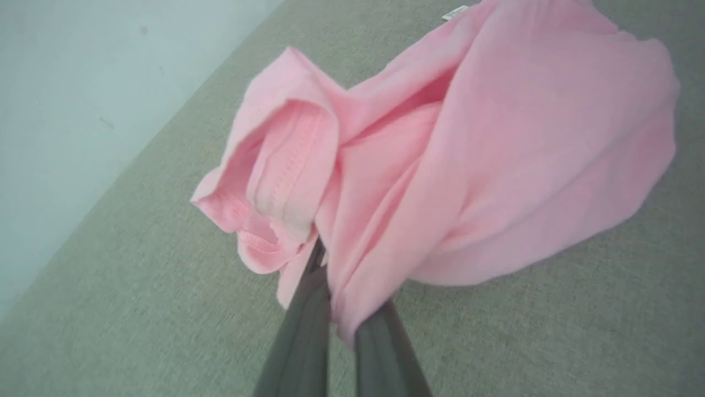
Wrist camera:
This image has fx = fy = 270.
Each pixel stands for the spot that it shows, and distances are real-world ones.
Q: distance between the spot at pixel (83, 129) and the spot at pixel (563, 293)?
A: 50.8 centimeters
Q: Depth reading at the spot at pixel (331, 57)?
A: 25.1 centimeters
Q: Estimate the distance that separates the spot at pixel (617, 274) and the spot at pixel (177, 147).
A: 34.2 centimeters
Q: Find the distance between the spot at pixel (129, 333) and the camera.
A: 16.8 centimeters
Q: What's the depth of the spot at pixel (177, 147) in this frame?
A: 25.9 centimeters
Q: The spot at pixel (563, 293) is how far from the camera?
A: 13.2 centimeters
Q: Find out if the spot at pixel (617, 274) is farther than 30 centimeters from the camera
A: no
